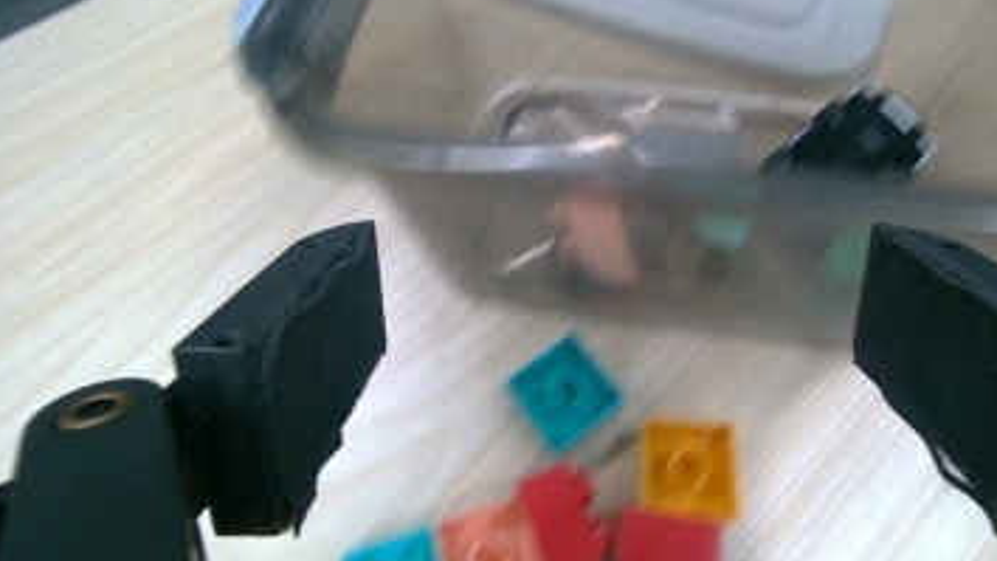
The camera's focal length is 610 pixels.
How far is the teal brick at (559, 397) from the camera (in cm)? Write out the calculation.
Actual size ≈ 3.2 cm
Edge pixels: (529, 421), (599, 368)
Size in the image = √((599 - 529)² + (421 - 368)²) = 88 px
Depth = focal length · actual size / size in the image = 610 · 3.2 / 88 = 22.2 cm
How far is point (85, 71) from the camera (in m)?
0.345
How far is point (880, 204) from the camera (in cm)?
13.1
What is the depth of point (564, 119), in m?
0.311
